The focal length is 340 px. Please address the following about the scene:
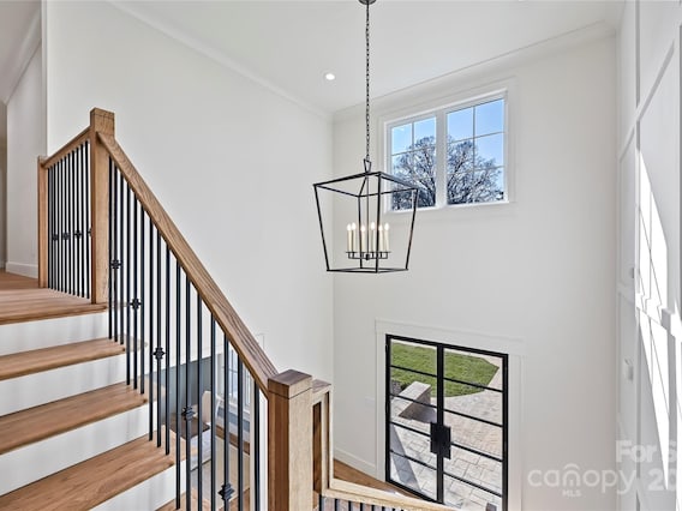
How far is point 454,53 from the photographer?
11.4ft

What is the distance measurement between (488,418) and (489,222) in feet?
7.29

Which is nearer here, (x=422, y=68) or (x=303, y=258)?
(x=422, y=68)

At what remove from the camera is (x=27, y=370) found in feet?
5.16

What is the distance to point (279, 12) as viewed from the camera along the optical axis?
9.75 feet

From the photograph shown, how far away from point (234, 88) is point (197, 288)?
328cm

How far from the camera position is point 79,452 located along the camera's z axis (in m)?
1.53

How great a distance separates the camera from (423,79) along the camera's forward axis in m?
4.00

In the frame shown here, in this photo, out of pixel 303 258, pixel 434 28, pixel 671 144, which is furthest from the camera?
pixel 303 258

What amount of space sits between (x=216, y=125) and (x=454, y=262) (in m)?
3.04

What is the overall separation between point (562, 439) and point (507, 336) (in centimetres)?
107

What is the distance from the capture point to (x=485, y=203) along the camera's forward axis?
386 cm

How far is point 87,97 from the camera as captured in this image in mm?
2835

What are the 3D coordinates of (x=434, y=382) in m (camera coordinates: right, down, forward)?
(1.18, 1.60, 4.30)

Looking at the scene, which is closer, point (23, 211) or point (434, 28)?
point (434, 28)

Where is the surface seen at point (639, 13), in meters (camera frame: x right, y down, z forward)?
(1.79, -1.45, 1.99)

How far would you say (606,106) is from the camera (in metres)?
3.07

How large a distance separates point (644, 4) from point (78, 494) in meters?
3.58

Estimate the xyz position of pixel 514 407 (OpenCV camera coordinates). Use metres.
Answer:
(1.86, 1.63, 3.61)

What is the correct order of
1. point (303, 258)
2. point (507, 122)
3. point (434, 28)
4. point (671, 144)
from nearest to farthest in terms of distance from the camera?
point (671, 144) < point (434, 28) < point (507, 122) < point (303, 258)

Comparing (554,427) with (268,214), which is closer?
(554,427)

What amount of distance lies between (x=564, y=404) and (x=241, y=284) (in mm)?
3546

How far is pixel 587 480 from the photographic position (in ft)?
10.4
